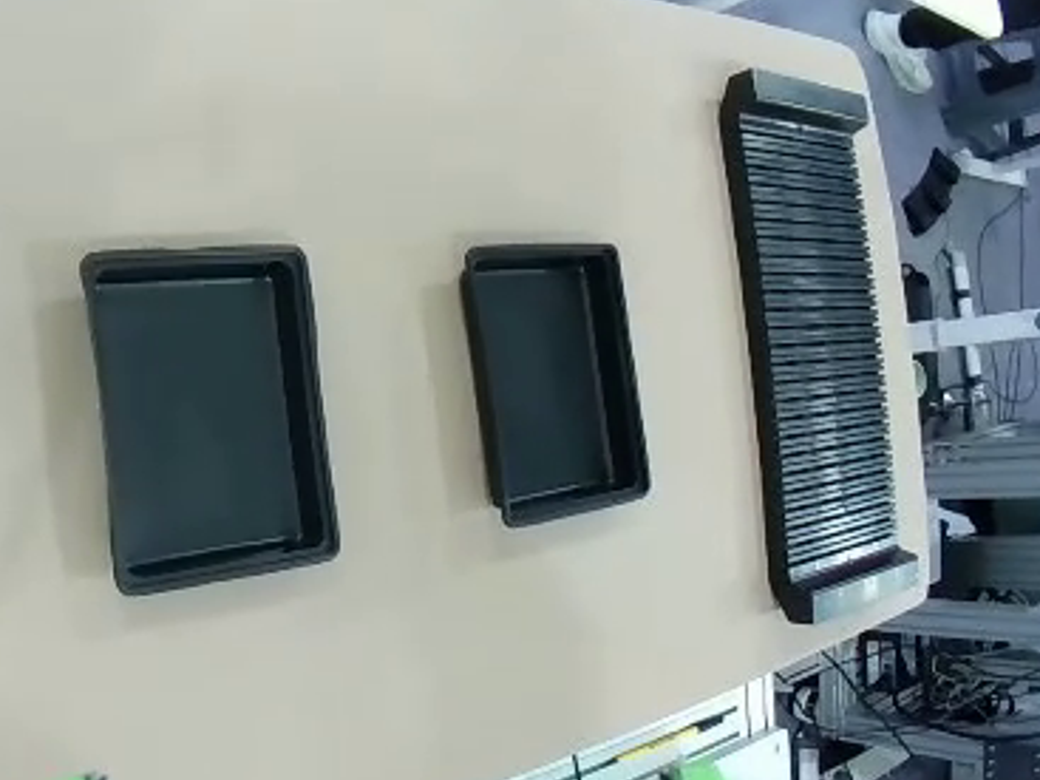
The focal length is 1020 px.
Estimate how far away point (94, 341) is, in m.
0.540
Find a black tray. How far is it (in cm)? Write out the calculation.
Position in the image: (205, 336)
Opposite edges: (192, 251), (228, 578)
Apparent size = √((228 - 192)² + (578 - 251)²) = 329 px
Physical size ≈ 18.9 cm
Distance = focal length · physical size / apparent size = 1020 · 18.9 / 329 = 58.6 cm
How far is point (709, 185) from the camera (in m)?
0.820
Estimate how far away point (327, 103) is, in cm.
64.1
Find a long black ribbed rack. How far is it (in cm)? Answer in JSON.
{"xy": [792, 151], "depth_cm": 84.4}
